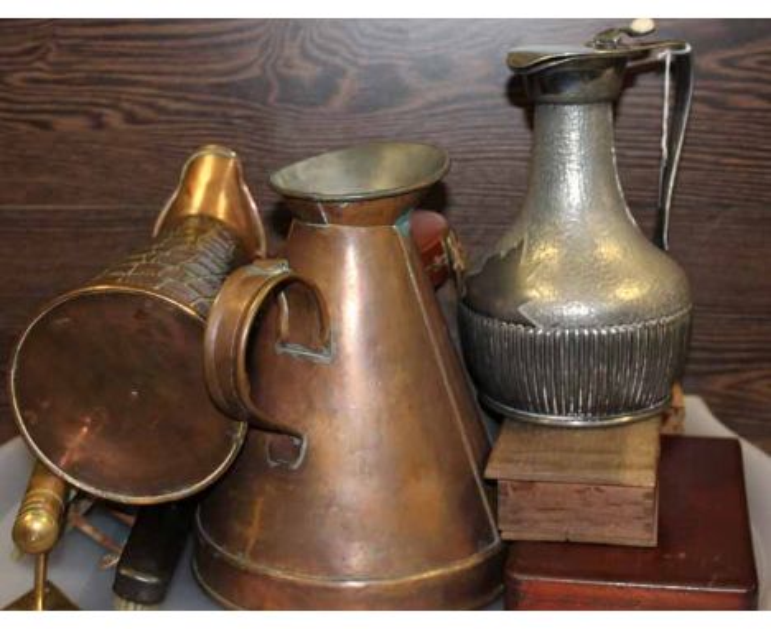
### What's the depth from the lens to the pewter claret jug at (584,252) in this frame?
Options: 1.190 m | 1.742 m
1.190 m

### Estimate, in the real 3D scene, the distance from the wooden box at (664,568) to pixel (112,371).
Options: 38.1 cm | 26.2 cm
38.1 cm

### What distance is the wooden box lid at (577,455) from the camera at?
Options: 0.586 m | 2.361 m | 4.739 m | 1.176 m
1.176 m

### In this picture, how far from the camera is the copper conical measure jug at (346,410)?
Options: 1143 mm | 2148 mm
1143 mm

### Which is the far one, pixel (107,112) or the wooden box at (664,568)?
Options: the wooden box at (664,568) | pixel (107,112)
pixel (107,112)

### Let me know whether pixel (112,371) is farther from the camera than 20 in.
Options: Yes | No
Yes

